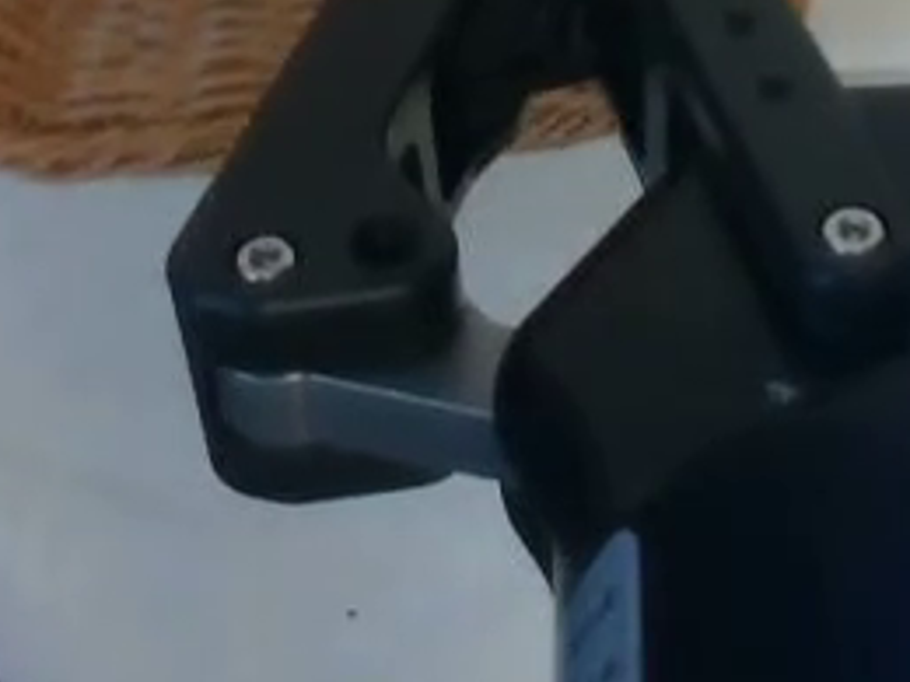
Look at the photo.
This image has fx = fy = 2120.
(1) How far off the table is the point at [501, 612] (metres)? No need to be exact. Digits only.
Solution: 0.00
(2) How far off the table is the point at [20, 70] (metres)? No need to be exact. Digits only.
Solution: 0.05
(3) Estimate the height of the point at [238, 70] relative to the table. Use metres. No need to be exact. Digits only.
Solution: 0.05
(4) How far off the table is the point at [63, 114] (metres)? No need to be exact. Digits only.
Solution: 0.06
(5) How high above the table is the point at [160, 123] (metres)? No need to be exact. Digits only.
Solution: 0.06
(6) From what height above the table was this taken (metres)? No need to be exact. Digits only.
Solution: 0.40
